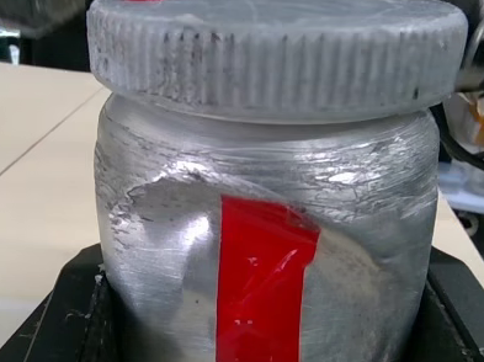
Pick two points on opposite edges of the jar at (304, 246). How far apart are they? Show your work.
Real size ≈ 4.5 cm
Opposite edges: (102, 246), (429, 246)
Size in pixels = 429 - 102 = 327 px
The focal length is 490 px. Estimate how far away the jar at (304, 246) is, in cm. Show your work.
Depth = focal length · real size / size in pixels = 490 · 4.5 / 327 = 6.7 cm
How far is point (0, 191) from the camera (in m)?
0.359
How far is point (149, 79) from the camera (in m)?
0.057
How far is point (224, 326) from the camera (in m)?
0.064
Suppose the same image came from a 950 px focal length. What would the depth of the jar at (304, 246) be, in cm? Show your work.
Depth = focal length · real size / size in pixels = 950 · 4.5 / 327 = 13.1 cm
